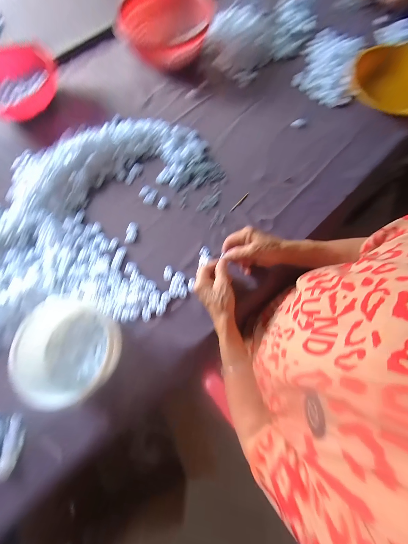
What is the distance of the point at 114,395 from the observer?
38.9cm

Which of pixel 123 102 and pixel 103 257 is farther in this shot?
pixel 123 102

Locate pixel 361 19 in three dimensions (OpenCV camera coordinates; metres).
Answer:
(0.436, -0.699, 0.579)

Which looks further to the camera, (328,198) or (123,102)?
(123,102)

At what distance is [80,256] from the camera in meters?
0.452

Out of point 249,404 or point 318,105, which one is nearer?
point 249,404

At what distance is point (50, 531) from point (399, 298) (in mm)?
968

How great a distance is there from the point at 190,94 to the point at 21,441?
2.806ft

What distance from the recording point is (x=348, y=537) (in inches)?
5.86

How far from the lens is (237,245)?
0.396 m

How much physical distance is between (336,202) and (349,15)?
56.3 centimetres

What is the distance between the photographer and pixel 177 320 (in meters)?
0.420

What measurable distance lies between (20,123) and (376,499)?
92.2 centimetres

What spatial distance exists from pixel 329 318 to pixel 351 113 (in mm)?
584

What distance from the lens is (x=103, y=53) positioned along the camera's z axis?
590 millimetres

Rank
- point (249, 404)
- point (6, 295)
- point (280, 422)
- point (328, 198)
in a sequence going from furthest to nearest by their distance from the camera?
point (328, 198) → point (6, 295) → point (249, 404) → point (280, 422)

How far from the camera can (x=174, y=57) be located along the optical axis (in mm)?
528

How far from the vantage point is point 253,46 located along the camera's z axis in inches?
23.81

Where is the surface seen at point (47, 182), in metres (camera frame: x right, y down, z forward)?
(-0.357, -0.204, 0.479)

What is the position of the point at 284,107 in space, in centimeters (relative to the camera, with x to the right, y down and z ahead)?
(21.6, -44.2, 56.1)

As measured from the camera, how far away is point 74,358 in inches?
14.74

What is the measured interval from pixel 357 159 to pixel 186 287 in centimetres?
49.0

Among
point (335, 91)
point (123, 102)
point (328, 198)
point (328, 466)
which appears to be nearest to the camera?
point (328, 466)
